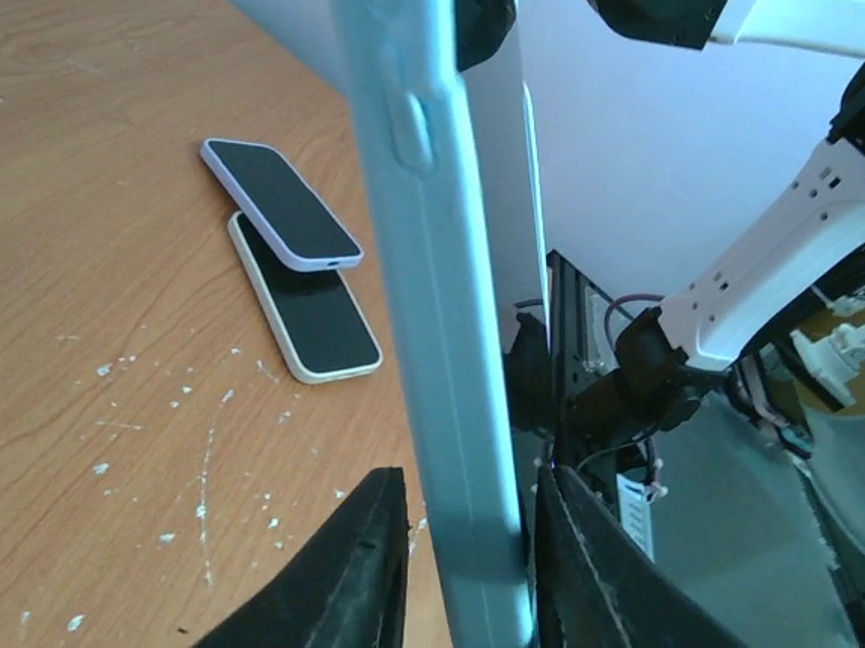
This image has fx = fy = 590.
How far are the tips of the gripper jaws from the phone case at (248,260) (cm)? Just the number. 36.6
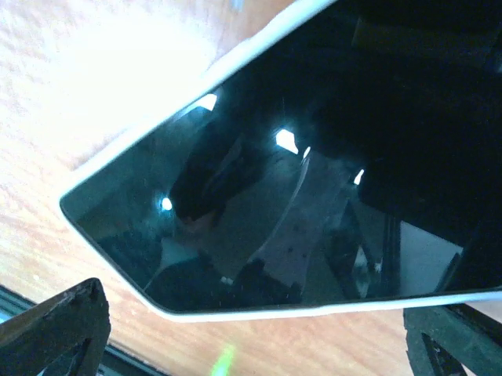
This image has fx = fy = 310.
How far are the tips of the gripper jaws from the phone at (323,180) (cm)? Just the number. 4.2
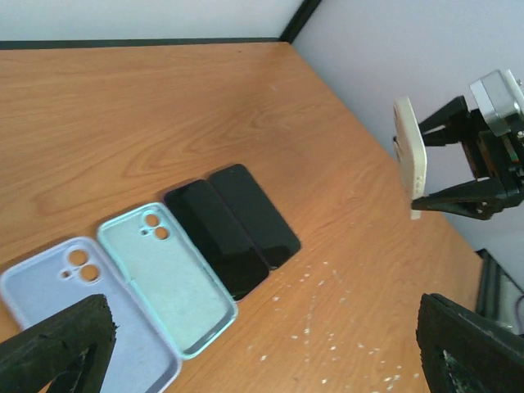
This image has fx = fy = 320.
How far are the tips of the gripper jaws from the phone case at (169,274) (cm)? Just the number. 24.6
